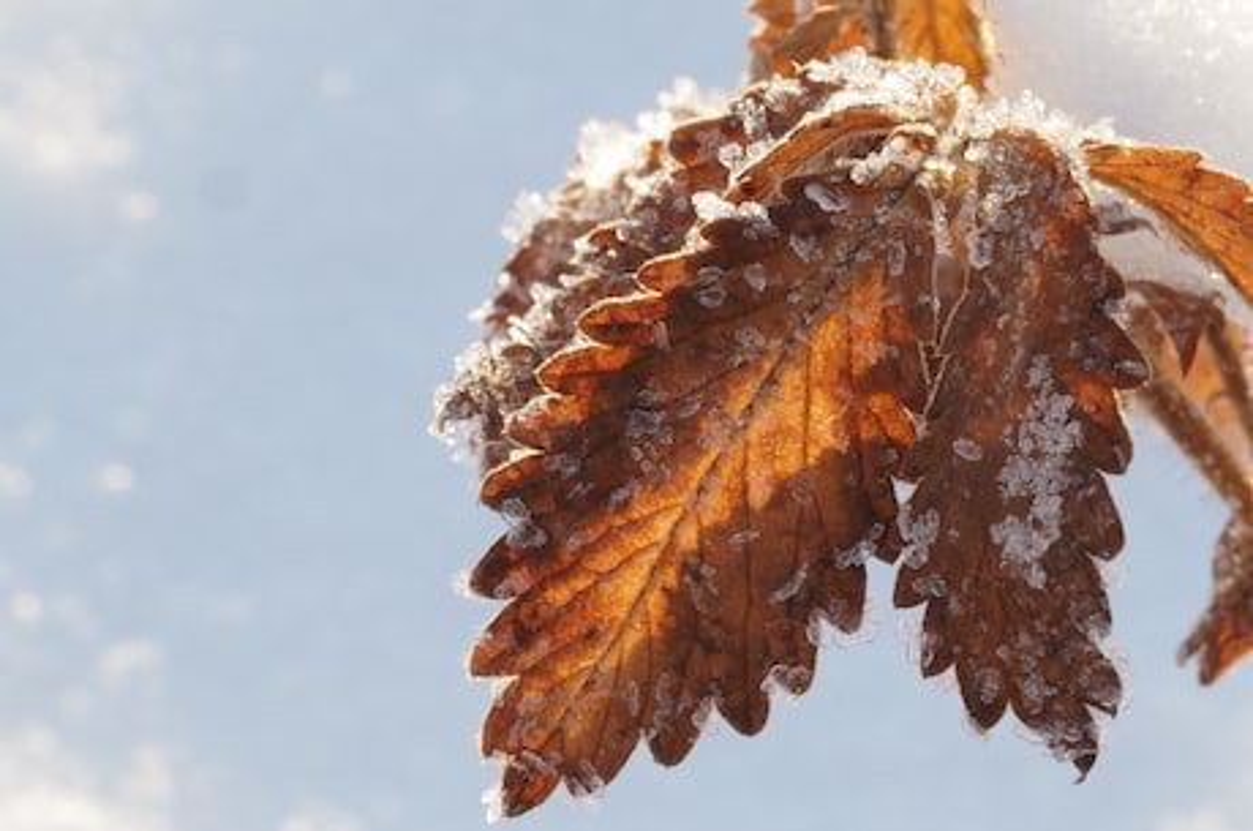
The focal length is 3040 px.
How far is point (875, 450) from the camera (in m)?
0.177
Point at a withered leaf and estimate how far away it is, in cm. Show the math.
Location: (701, 483)
Edges: (516, 810), (886, 183)
Apparent size = sqrt((886 - 516)**2 + (810 - 183)**2) = 728 px
Real size ~ 4.2 cm
Depth = focal length * real size / apparent size = 3040 * 4.2 / 728 = 17.5 cm
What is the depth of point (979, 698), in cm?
17.7
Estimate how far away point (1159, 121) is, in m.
0.221
